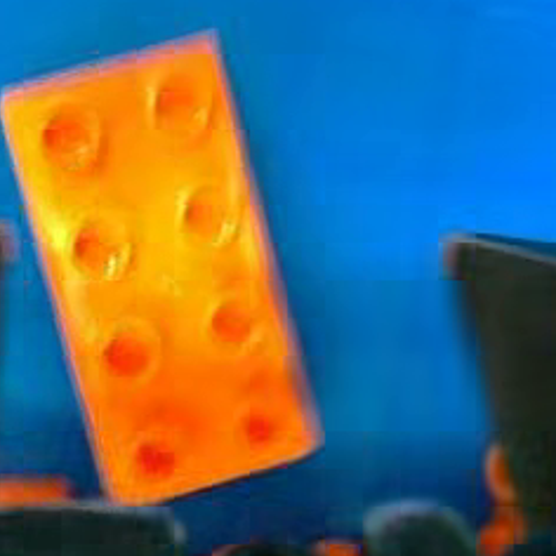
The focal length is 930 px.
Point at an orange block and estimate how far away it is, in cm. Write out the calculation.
Location: (144, 213)
Edges: (104, 64), (220, 482)
Size in pixels = sqrt((220 - 104)^2 + (482 - 64)^2) = 434 px
True size: about 6.0 cm
Depth = focal length * true size / size in pixels = 930 * 6.0 / 434 = 12.9 cm
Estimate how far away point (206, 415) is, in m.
0.130
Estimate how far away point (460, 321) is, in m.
0.151
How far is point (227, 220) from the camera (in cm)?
13.0
